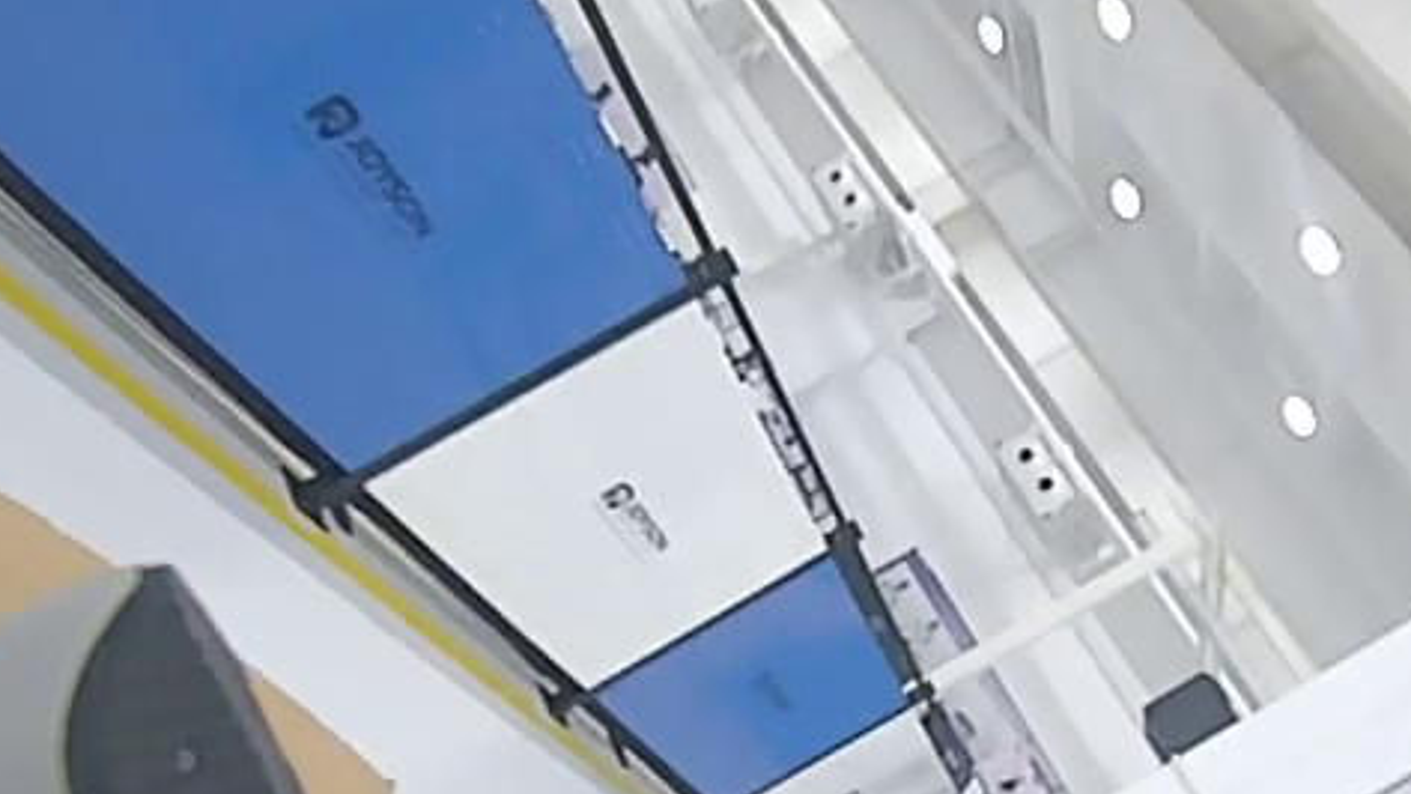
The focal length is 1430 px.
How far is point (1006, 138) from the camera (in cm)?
1068.0
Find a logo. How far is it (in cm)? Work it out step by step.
Position in the image: (347, 135)
Endpoints: (320, 99), (424, 238)
Size in pixels = sqrt((424 - 320)^2 + (238 - 99)^2) = 174 px
Physical size: about 34.8 cm
Depth = focal length * physical size / size in pixels = 1430 * 34.8 / 174 = 286.0 cm
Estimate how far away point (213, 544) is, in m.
2.763
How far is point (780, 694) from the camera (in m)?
5.322
